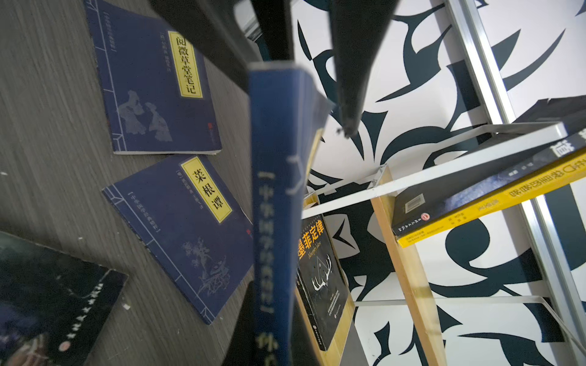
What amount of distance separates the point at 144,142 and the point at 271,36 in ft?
0.684

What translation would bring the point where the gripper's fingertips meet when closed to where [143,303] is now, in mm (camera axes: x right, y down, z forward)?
(-137, 61, 113)

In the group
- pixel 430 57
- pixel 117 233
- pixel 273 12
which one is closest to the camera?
pixel 273 12

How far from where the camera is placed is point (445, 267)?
480 mm

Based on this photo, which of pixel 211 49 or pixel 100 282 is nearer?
pixel 211 49

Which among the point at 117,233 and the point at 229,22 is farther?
the point at 117,233

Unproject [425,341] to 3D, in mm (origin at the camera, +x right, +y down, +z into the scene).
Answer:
(185, 185, 259)

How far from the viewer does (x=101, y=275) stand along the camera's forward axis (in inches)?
6.77

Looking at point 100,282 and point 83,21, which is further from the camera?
point 83,21

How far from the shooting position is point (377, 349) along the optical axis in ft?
1.958

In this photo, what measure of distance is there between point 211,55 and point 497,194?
0.277 meters

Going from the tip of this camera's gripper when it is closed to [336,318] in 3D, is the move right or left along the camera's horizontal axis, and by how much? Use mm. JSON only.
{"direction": "right", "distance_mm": 110}

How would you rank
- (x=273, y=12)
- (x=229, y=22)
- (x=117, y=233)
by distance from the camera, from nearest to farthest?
(x=229, y=22) → (x=273, y=12) → (x=117, y=233)

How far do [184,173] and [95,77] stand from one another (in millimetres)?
133

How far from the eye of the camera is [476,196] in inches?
8.30

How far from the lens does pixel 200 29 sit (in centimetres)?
6.4

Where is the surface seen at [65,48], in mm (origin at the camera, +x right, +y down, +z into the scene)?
(-223, -134, 214)

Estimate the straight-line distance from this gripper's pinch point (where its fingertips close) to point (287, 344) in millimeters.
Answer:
39

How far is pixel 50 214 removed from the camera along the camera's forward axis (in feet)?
0.569

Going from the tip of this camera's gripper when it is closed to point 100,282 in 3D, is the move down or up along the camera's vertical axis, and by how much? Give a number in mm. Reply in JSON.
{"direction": "down", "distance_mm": 24}

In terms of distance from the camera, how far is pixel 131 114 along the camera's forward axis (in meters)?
0.239

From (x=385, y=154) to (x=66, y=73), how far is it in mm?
553

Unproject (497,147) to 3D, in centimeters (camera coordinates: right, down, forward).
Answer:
(20.0, -3.3, 18.9)

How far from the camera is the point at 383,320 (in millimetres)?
573

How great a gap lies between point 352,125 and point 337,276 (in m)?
0.422

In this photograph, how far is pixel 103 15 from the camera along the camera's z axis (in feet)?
0.807

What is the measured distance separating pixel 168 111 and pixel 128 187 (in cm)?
10.9
